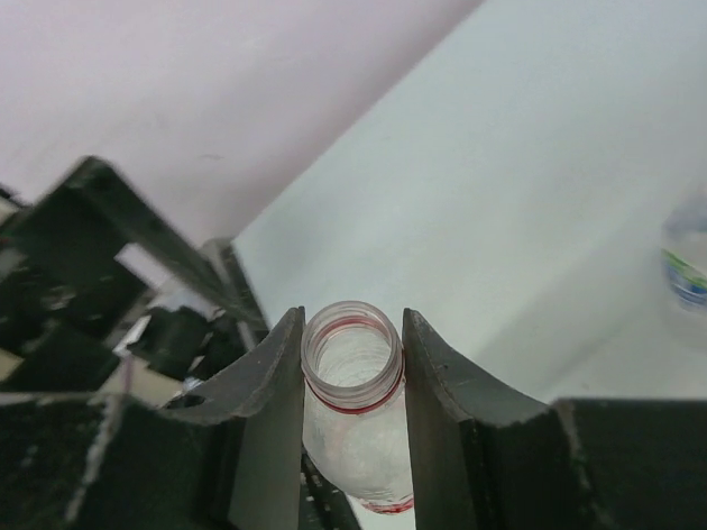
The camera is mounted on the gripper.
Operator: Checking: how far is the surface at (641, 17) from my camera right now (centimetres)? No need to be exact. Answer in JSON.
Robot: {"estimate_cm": 55}
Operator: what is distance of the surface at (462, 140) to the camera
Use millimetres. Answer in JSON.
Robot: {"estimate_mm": 620}
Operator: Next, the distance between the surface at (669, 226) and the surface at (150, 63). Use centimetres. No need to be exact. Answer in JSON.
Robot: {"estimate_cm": 69}
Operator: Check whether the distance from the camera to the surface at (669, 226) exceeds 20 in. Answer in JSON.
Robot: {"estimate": false}
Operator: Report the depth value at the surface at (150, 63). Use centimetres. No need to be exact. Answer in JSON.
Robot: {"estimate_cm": 66}
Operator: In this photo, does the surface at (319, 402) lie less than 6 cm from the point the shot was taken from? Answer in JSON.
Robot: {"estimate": false}
